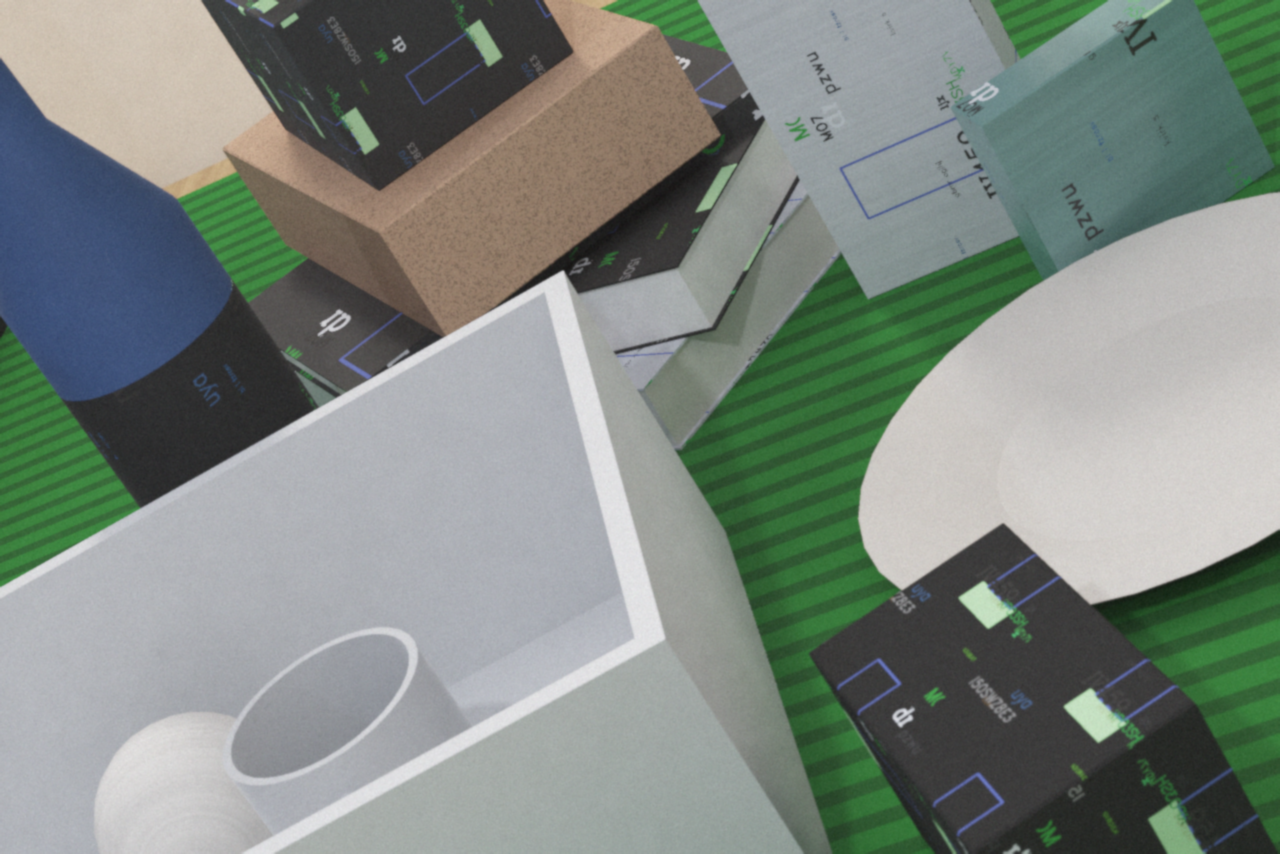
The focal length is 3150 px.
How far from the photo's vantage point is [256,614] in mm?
1119

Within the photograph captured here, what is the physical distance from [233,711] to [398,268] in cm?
18.2

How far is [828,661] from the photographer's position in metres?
0.889

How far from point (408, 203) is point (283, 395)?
0.093 metres

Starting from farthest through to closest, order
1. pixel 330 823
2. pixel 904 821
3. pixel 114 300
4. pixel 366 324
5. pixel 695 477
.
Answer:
pixel 366 324, pixel 695 477, pixel 114 300, pixel 904 821, pixel 330 823

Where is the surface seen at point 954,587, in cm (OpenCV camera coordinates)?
(8.9, 4.5, 88.7)

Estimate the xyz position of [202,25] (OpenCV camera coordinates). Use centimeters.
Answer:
(-51.0, -46.8, 367.0)

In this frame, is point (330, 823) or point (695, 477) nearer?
point (330, 823)

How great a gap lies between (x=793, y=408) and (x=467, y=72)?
182mm

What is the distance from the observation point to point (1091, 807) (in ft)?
2.596

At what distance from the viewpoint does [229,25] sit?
127.3 centimetres

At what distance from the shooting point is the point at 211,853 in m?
1.047

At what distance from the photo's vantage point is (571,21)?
1.260m

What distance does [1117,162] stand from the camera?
44.44 inches

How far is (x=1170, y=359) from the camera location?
1071 millimetres

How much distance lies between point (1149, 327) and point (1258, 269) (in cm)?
4.3

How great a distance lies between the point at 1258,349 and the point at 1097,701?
0.890 ft

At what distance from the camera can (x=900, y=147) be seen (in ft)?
3.903

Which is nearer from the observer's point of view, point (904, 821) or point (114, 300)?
point (904, 821)

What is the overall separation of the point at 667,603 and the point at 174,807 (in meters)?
0.235

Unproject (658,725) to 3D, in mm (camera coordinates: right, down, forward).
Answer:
(5, 82, 865)

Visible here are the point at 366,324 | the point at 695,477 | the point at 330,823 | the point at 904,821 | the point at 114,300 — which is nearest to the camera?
the point at 330,823
